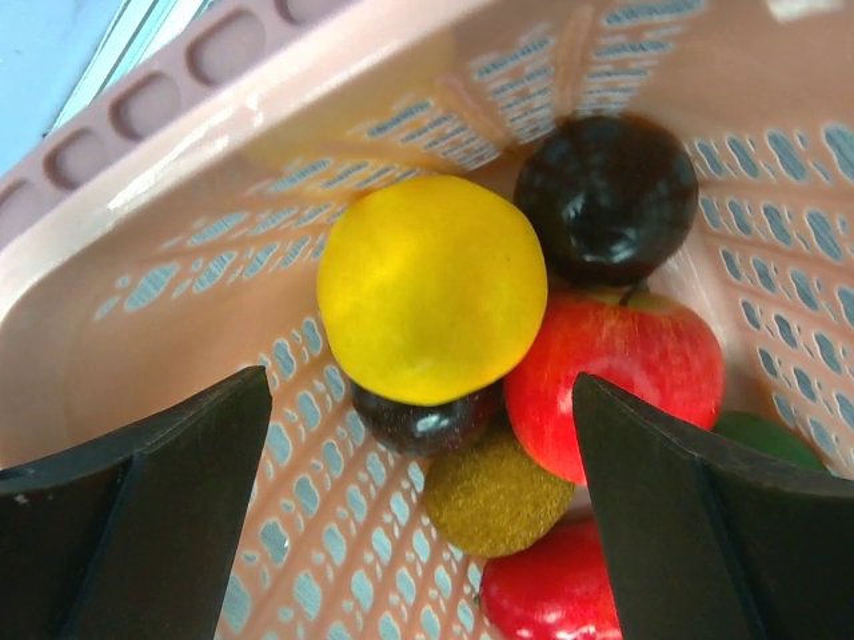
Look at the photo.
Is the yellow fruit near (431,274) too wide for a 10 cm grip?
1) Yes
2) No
2) No
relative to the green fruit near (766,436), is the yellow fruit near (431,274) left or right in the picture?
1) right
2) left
2) left
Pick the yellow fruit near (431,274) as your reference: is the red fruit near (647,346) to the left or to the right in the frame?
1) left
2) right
2) right
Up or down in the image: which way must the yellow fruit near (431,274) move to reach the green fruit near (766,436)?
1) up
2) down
2) down
